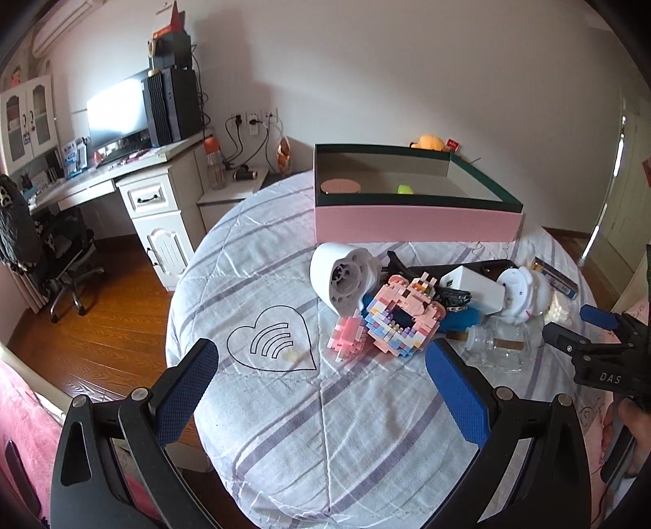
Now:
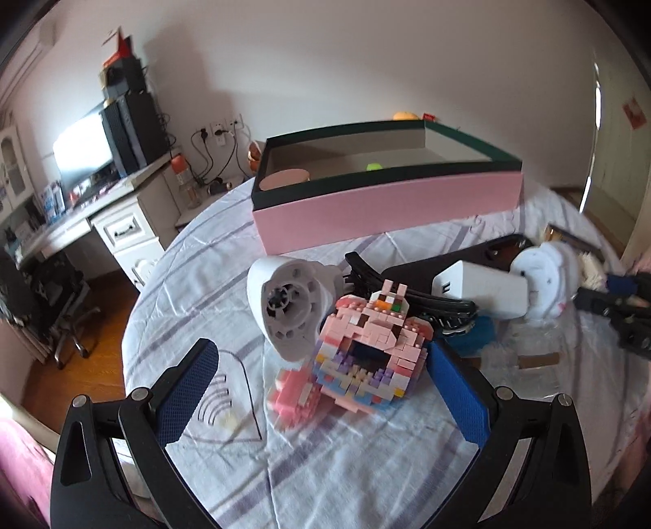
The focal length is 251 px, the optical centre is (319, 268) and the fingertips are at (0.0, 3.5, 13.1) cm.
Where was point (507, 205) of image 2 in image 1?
[505, 237]
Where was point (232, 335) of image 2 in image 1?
[293, 296]
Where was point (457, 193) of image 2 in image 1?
[468, 222]
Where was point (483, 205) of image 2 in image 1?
[486, 234]
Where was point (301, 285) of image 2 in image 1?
[356, 266]
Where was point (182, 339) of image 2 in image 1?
[247, 295]
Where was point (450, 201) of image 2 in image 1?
[461, 227]
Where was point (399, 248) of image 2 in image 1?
[418, 255]
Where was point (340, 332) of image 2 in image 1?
[390, 297]
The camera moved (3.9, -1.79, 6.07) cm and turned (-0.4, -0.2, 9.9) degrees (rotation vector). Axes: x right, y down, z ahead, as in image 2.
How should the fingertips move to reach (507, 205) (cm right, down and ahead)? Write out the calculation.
In image 1: (505, 237)
Lens distortion: too large to triangulate
Depth by eye: about 21.3 cm
Right of the camera: about 20.7 cm
Down from the camera: about -6.9 cm
Offset = (right, down, depth) - fingertips = (20.7, -6.9, 21.3) - (0.0, 3.5, 13.1) = (20.7, -10.4, 8.2) cm
Between the fingers? no
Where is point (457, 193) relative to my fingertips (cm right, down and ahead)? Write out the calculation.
In image 1: (468, 222)
Lens distortion: too large to triangulate
Depth by eye: about 20.0 cm
Right of the camera: about 12.8 cm
Down from the camera: about -6.9 cm
Offset = (right, down, depth) - fingertips = (12.8, -6.9, 20.0) - (0.0, 3.5, 13.1) = (12.8, -10.4, 6.9) cm
Between the fingers? no
